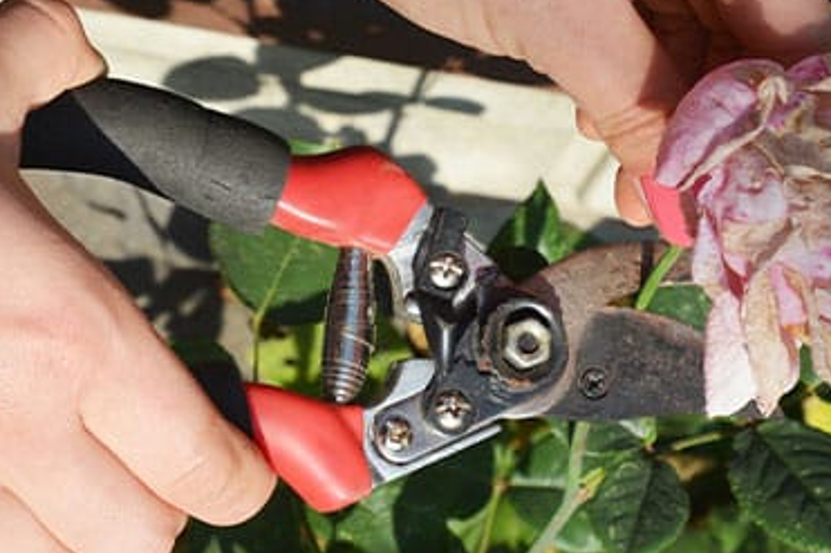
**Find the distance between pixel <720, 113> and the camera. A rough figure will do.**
around 418mm

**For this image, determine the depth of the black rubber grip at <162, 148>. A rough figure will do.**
around 460mm

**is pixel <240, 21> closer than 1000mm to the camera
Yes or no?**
yes

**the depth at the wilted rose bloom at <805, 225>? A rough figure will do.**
around 412mm

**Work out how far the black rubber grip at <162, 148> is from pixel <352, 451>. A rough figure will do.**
around 86mm

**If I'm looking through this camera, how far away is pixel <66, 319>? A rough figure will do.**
around 407mm

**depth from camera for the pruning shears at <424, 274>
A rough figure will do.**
around 485mm

